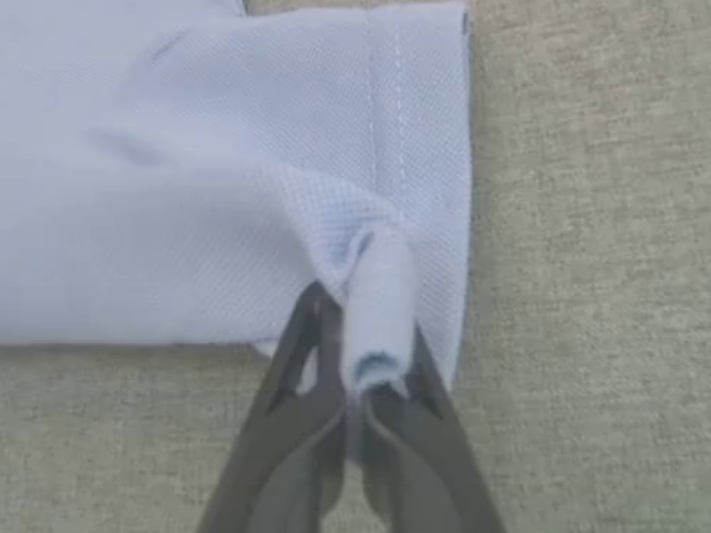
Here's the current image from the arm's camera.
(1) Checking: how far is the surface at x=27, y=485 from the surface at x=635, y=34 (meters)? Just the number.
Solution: 0.165
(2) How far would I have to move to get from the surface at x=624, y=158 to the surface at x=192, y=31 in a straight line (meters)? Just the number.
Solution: 0.105
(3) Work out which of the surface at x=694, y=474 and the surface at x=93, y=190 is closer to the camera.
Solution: surface at x=694, y=474
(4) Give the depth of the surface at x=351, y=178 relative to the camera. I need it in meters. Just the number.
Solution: 0.156
